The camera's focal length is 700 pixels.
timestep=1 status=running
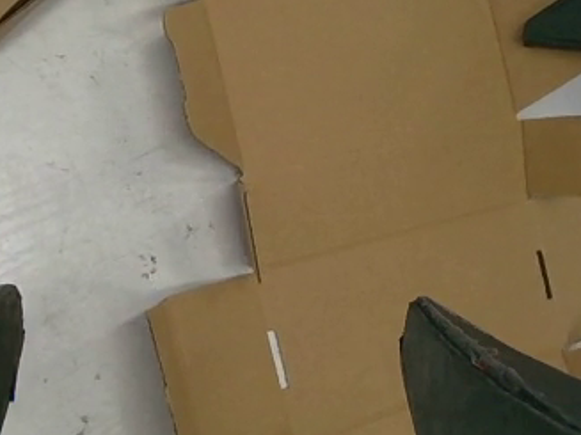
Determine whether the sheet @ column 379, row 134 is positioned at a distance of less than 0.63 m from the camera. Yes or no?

Yes.

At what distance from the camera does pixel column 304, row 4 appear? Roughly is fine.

About 0.37 m from the camera.

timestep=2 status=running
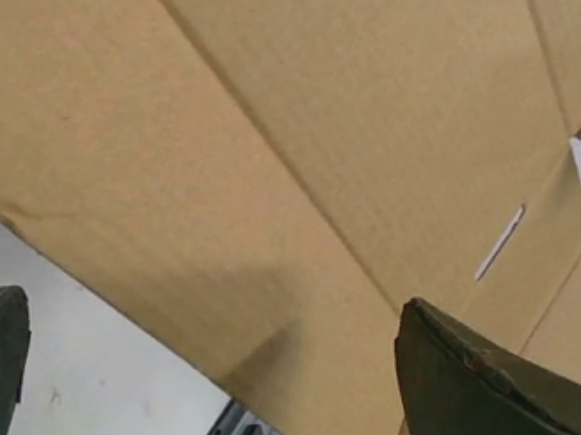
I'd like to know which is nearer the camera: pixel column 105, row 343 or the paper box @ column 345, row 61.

I'd say the paper box @ column 345, row 61.

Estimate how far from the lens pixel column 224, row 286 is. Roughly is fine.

About 0.13 m from the camera.

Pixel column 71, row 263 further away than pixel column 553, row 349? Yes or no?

No.

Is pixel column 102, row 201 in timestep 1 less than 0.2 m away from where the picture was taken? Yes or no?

No.

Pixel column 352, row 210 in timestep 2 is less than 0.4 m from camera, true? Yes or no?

Yes.

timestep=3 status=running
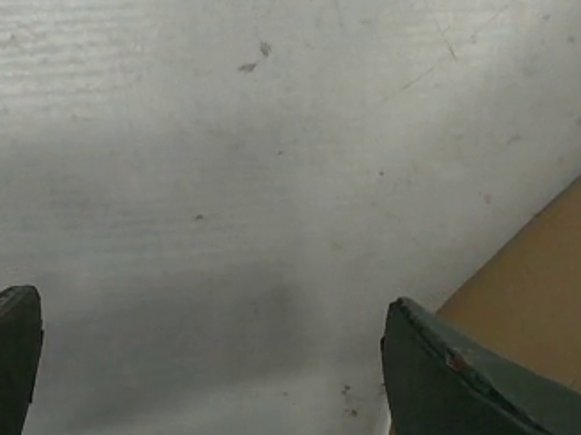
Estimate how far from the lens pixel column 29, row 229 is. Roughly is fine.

Looks like 0.16 m.

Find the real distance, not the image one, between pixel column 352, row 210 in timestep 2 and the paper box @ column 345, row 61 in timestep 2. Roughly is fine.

Roughly 0.03 m.

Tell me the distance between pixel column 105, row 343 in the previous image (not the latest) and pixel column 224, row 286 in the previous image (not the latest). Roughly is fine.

It's about 0.27 m.

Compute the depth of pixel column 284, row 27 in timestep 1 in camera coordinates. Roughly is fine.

It's 0.36 m away.

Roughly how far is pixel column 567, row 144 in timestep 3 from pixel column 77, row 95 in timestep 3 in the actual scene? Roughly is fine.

About 0.15 m, straight-line.

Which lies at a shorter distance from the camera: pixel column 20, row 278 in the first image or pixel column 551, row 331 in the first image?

Pixel column 20, row 278 in the first image, it seems.

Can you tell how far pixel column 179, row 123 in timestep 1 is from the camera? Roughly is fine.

I'd say 0.34 m.

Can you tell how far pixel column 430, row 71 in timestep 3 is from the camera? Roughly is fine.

Looks like 0.20 m.

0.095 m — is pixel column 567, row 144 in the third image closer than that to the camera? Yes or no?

No.

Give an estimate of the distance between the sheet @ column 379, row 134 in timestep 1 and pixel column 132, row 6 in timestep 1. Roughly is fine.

They're about 0.14 m apart.

